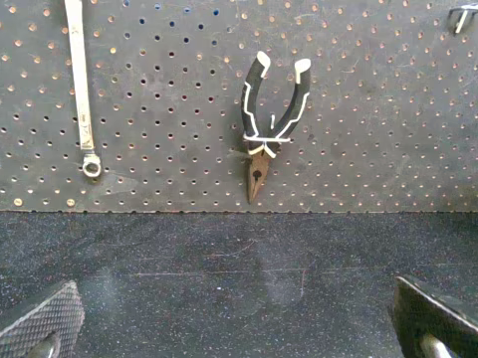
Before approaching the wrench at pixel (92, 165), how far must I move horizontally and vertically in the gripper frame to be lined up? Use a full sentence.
The in-plane displacement from the gripper axis to the wrench at pixel (92, 165) amounts to 15.5 cm to the left and 6.1 cm down.
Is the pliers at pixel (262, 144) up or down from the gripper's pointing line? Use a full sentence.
To aim directly at the pliers at pixel (262, 144), the end effector must shift, in its own frame, down.
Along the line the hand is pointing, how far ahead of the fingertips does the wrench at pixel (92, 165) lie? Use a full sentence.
Along where the gripper points, the separation between its tips and the wrench at pixel (92, 165) is 22.3 cm.
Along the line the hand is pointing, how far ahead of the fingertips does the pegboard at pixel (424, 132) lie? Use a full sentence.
Along where the gripper points, the separation between its tips and the pegboard at pixel (424, 132) is 30.0 cm.
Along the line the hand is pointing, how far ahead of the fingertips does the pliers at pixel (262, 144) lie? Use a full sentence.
Along where the gripper points, the separation between its tips and the pliers at pixel (262, 144) is 22.6 cm.
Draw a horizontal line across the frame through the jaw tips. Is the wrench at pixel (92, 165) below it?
No.
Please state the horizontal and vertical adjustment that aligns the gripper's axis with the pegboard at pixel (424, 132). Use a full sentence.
The alignment correction needed for the pegboard at pixel (424, 132) in the gripper's own frame is 20.8 cm to the right and 4.3 cm down.
